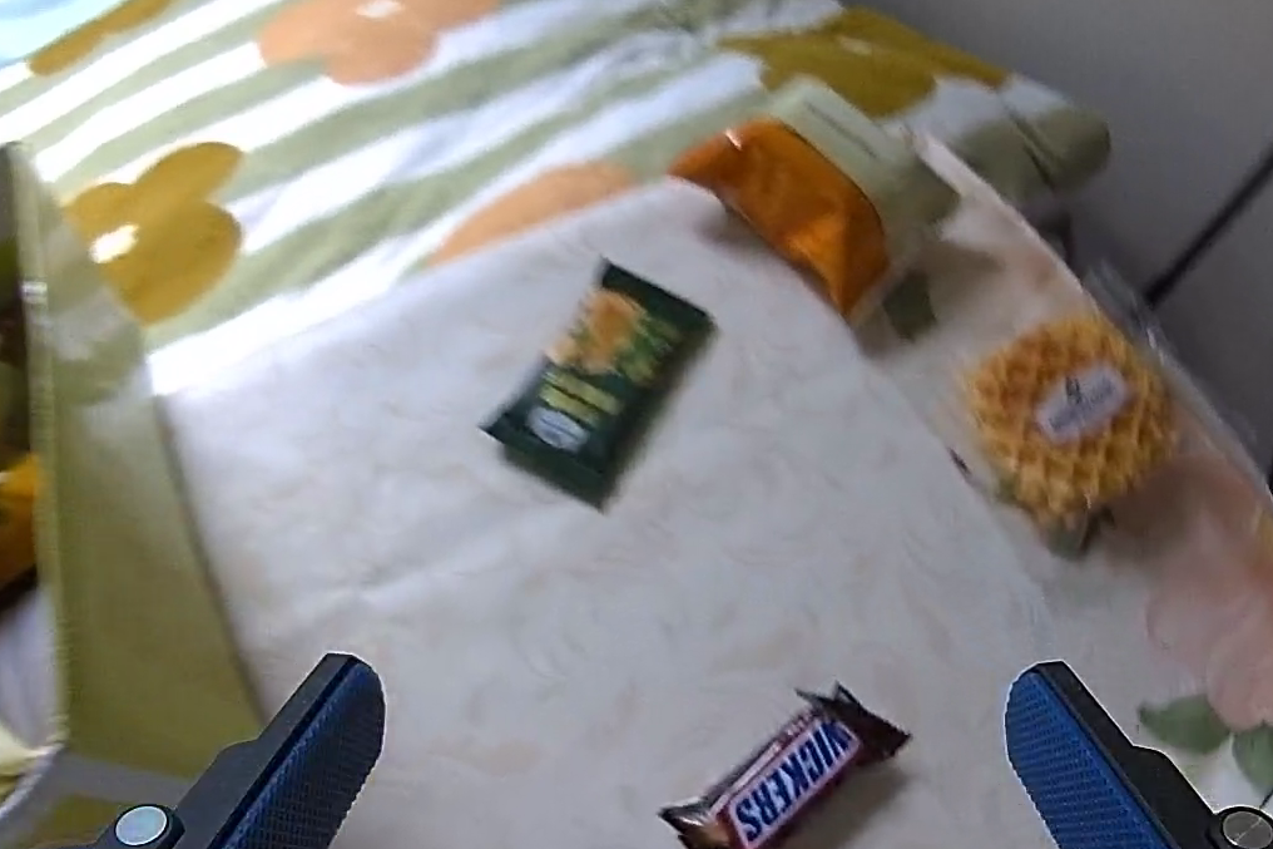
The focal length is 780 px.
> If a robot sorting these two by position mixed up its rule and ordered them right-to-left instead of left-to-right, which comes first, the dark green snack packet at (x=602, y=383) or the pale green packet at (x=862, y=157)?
the pale green packet
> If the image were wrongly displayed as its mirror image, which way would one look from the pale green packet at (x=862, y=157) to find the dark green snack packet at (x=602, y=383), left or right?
right
